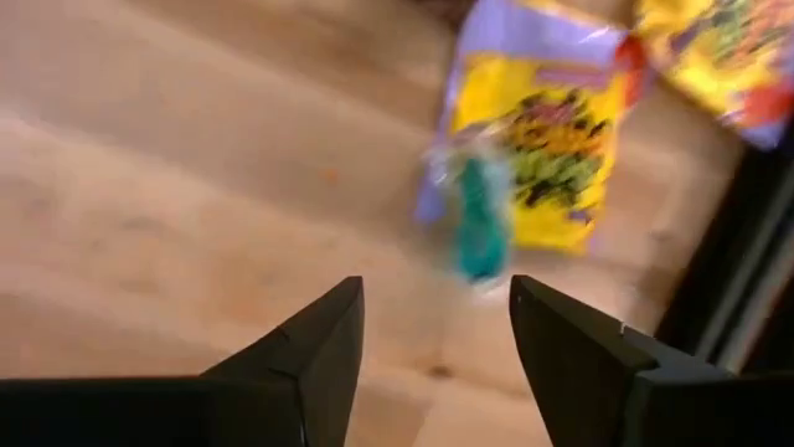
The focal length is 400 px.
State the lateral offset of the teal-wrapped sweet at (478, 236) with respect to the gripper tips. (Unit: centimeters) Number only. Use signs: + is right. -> 1.6
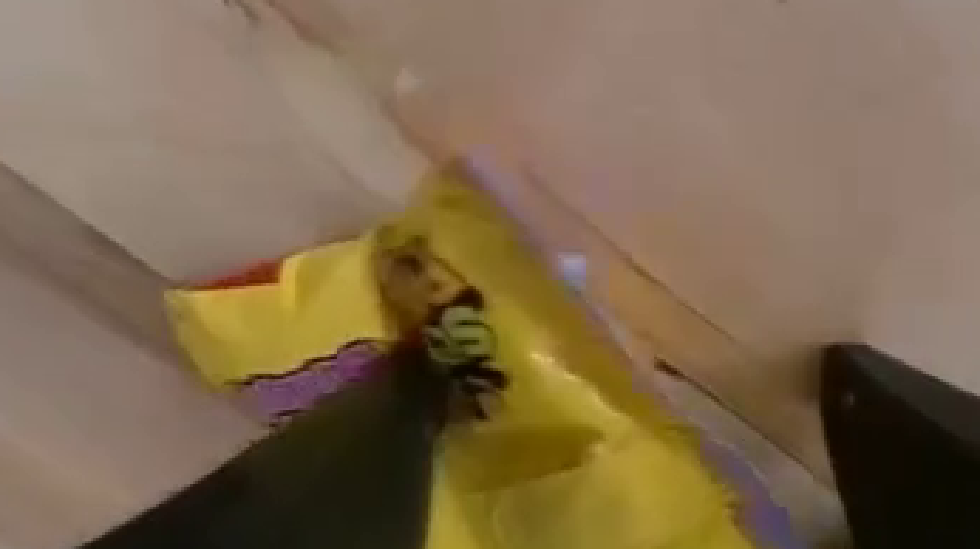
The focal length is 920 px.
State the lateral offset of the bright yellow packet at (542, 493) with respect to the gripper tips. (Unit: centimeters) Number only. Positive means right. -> -1.2
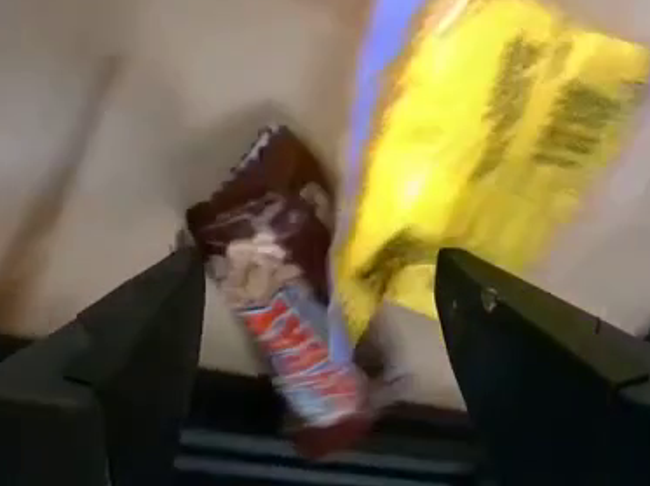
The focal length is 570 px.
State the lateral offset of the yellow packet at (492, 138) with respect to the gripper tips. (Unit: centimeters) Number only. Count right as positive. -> 2.9
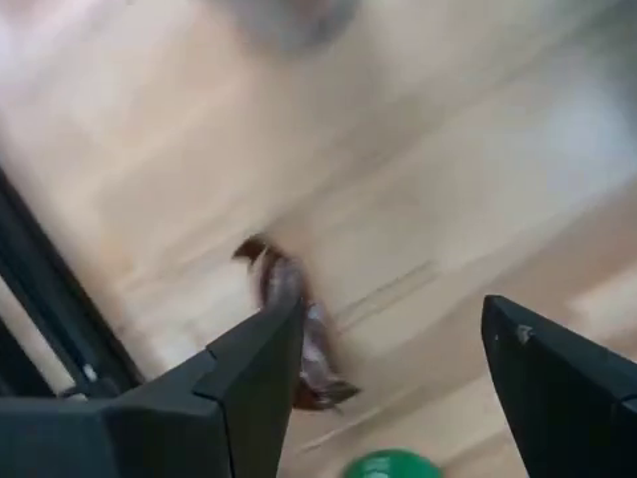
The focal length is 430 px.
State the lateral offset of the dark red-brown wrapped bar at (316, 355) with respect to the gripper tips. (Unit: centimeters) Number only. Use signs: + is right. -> -3.1
